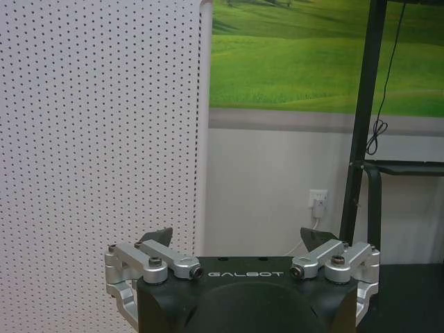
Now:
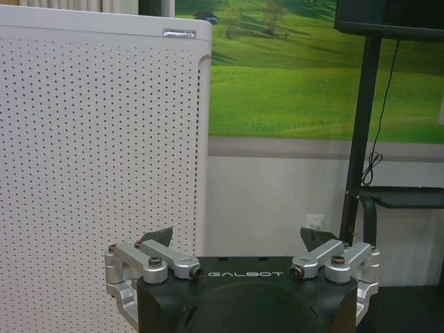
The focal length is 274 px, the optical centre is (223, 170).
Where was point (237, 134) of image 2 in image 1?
[238, 106]
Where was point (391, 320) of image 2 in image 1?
[396, 294]
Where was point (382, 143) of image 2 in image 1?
[386, 116]
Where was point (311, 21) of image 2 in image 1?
out of view
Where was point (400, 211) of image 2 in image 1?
[404, 186]
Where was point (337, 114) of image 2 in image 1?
[340, 85]
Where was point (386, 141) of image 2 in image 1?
[390, 114]
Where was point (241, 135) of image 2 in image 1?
[243, 107]
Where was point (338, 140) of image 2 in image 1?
[341, 113]
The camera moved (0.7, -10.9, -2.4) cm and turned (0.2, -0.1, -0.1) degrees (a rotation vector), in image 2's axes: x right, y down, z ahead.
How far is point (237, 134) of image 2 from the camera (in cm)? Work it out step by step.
Match in image 1: (238, 106)
Lens distortion: small
Corrected for the turn = (238, 106) rotated by (-0.2, 0.1, 0.1) degrees = (239, 107)
Shift in y = 107 - 134 = -27 px
Pixels from centre = 107 - 170 = -63 px
Depth = (focal length × move down - pixels from centre × move ahead) / shift = (274 × (-10.9) - (-63) × (-2.4)) / (-27) = (-2986.6 - 151.2) / (-27) = -3137.8 / (-27) = 116.2 cm
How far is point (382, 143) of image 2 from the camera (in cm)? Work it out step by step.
Match in image 1: (386, 116)
Lens distortion: small
Corrected for the turn = (386, 116) rotated by (-0.2, 0.1, 0.1) degrees = (387, 117)
Shift in y = 117 - 143 = -26 px
Pixels from centre = 117 - 170 = -53 px
Depth = (focal length × move down - pixels from centre × move ahead) / shift = (274 × (-10.9) - (-53) × (-2.4)) / (-26) = (-2986.6 - 127.2) / (-26) = -3113.8 / (-26) = 119.8 cm
